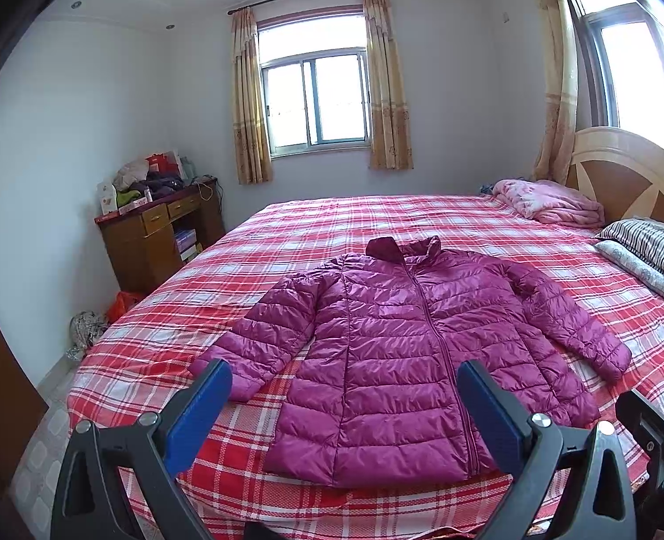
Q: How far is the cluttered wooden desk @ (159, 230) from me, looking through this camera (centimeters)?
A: It's 172.7 centimeters away.
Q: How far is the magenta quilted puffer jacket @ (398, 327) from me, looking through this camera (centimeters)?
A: It's 44.6 centimeters away.
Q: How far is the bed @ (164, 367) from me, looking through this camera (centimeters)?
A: It's 40.0 centimeters away.
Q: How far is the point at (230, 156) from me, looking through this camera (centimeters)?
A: It's 230.0 centimeters away.
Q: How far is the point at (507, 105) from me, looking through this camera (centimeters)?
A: It's 177.7 centimeters away.
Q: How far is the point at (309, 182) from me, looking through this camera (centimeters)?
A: It's 241.0 centimeters away.
